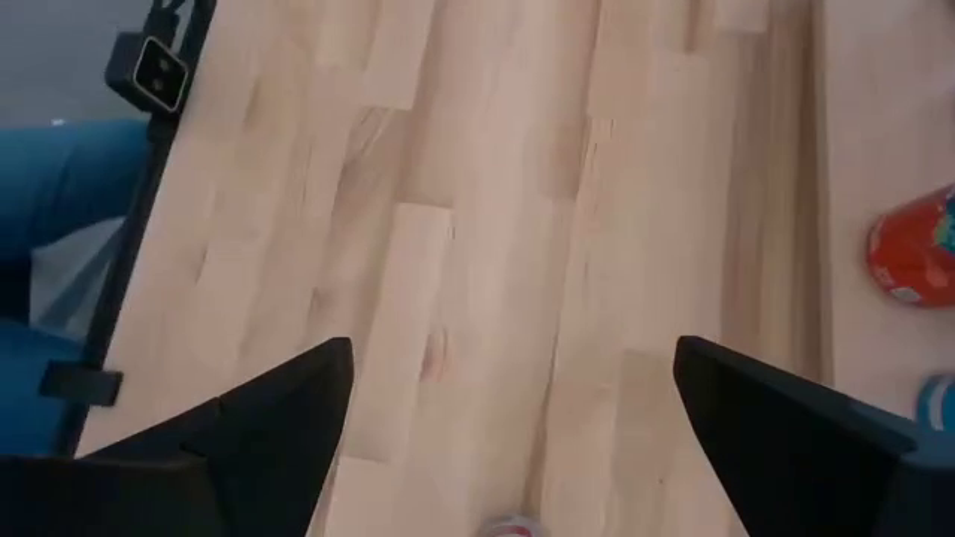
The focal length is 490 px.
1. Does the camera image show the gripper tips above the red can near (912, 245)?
No
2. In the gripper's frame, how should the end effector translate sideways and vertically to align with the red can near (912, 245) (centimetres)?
Right by 22.7 cm, down by 2.3 cm
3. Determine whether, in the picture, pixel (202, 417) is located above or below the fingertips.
Below
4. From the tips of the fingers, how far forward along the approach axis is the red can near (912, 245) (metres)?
Approx. 0.155 m
